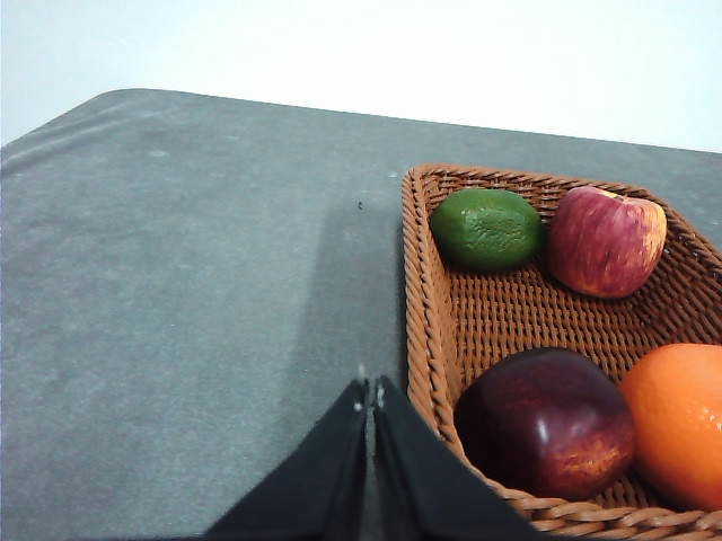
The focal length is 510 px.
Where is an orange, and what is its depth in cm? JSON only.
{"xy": [679, 419], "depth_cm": 20.4}
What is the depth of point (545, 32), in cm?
66.4
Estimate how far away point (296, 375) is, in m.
0.284
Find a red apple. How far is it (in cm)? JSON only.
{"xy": [605, 240], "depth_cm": 32.1}
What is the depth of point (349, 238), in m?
0.418
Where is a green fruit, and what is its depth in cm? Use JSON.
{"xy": [487, 228], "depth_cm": 34.0}
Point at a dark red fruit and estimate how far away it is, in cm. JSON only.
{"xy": [547, 422], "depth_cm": 19.0}
